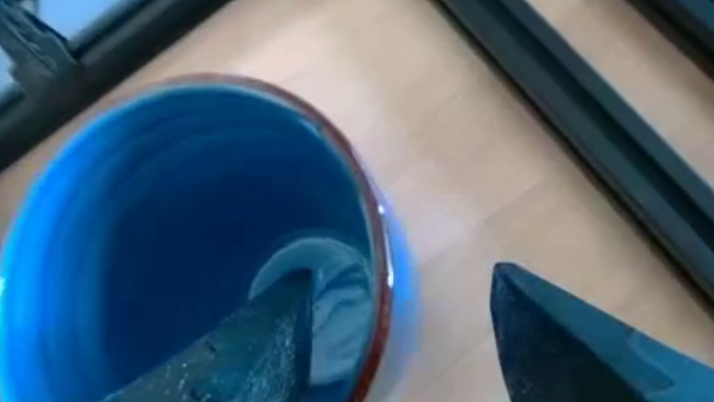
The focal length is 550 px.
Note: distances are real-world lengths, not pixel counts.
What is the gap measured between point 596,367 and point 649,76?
6.00 inches

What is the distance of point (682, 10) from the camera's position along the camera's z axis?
0.595 feet

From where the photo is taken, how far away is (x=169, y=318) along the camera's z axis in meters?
0.156

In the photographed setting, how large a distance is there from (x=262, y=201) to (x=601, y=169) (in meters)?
0.110

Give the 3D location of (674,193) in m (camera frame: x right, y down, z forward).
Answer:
(0.098, -0.002, 0.170)

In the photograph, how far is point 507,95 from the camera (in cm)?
20.8

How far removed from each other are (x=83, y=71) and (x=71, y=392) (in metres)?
0.162

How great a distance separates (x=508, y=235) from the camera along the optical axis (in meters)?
0.195

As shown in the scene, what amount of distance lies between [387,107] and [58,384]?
148mm

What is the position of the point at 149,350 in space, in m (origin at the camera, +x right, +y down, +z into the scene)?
(-0.056, 0.040, 0.146)

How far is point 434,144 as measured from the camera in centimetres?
21.0

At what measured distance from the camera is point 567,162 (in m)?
0.196

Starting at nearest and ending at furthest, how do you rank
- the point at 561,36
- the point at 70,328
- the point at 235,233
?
the point at 70,328, the point at 235,233, the point at 561,36

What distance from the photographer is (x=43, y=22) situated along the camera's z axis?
9.57 inches

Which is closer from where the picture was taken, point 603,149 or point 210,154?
point 210,154

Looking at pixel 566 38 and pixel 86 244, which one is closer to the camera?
pixel 86 244

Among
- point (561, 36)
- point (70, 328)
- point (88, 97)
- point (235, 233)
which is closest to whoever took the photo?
point (70, 328)

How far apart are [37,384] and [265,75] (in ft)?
0.510

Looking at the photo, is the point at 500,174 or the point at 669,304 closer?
the point at 669,304

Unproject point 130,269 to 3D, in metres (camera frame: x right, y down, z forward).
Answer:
(-0.060, 0.018, 0.144)

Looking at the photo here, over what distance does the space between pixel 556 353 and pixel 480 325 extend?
0.111 m

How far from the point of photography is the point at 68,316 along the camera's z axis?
0.127 m

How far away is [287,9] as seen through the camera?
0.242 meters
